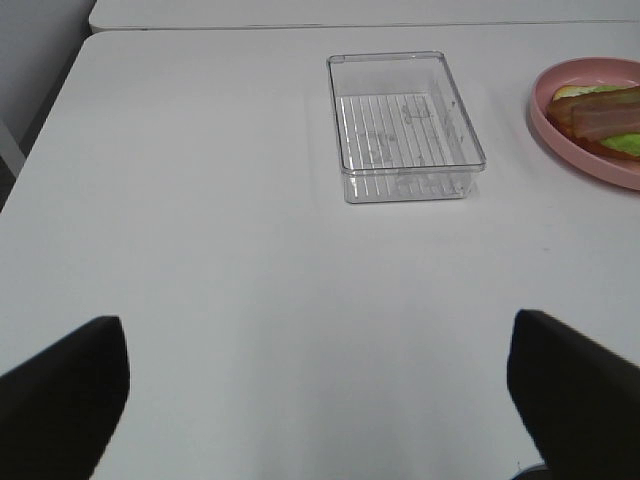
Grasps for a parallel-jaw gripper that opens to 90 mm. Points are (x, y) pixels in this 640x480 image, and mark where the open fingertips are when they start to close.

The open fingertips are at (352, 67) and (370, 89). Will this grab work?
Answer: Yes

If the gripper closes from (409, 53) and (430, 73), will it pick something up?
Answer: No

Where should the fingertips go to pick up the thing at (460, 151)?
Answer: [[428, 127], [477, 119]]

